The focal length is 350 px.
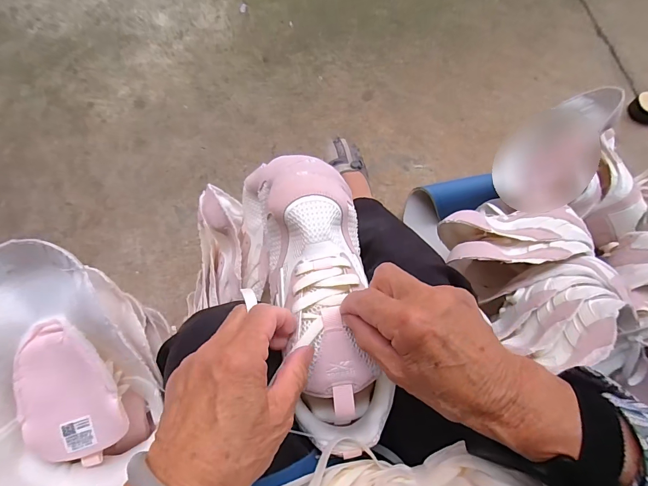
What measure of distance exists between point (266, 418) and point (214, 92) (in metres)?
0.884

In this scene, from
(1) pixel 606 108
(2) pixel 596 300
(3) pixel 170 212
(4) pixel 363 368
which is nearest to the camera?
(4) pixel 363 368

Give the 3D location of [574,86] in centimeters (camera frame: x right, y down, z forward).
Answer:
(64.7, -40.4, 90.8)

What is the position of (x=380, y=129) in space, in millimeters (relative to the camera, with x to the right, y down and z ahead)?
(139, -278, 863)

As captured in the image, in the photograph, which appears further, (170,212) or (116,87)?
(116,87)

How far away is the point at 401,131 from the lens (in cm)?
86.4

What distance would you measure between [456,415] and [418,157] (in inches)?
28.40

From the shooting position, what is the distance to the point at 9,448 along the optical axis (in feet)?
0.947

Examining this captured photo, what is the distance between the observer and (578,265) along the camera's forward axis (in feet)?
1.442

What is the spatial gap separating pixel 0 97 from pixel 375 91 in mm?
954

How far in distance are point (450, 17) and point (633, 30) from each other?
1.696 ft

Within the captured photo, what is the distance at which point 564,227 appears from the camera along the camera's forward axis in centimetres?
47.1

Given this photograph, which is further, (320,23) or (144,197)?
(320,23)

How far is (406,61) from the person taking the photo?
0.946 meters

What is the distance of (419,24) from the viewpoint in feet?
3.297

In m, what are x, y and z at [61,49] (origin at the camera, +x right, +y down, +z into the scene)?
(-0.698, -0.514, 0.933)

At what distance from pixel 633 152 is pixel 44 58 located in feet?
5.003

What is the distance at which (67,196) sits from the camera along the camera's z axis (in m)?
0.814

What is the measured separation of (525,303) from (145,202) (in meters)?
0.767

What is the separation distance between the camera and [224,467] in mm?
179

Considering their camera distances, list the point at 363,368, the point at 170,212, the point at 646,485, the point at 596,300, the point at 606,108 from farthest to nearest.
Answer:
1. the point at 170,212
2. the point at 606,108
3. the point at 596,300
4. the point at 363,368
5. the point at 646,485

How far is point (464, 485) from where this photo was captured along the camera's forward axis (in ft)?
0.797

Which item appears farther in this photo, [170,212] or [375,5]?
[375,5]
